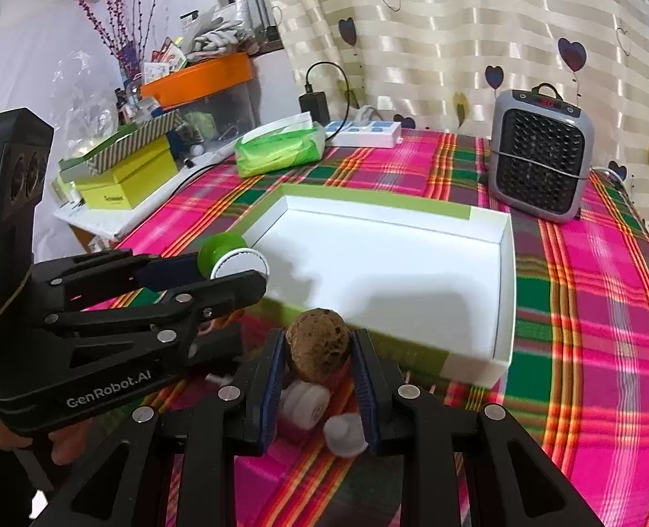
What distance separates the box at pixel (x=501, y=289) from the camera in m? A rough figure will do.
0.20 m

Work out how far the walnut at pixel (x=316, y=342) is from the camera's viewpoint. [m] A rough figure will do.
0.11 m

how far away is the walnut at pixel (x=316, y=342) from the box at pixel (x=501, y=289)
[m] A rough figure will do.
0.17 m

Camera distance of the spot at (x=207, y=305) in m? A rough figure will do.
0.12 m

